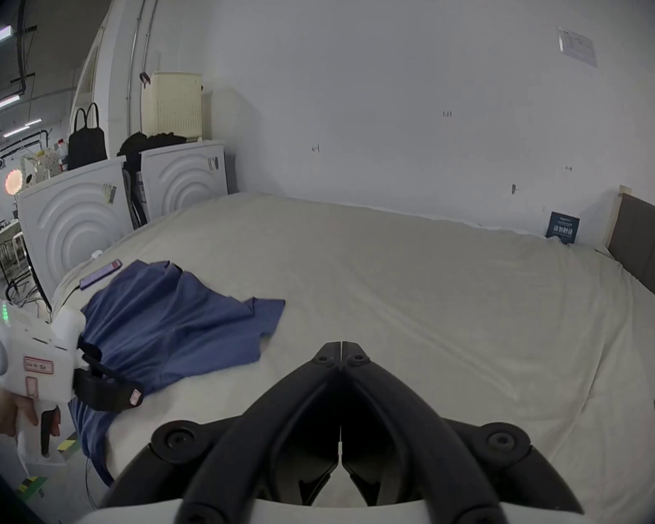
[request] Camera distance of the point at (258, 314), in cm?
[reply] ~41.0 centimetres
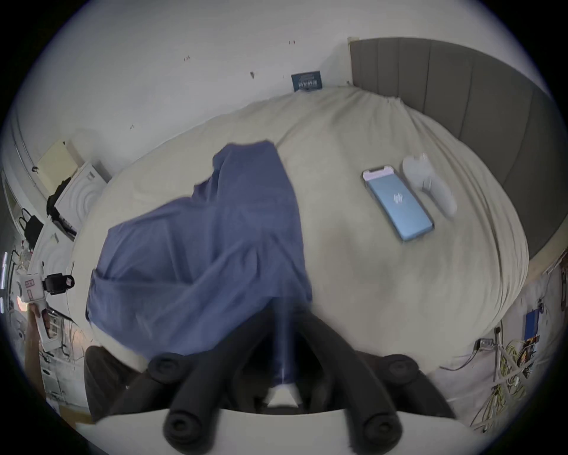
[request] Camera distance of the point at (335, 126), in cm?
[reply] ~36.7 centimetres
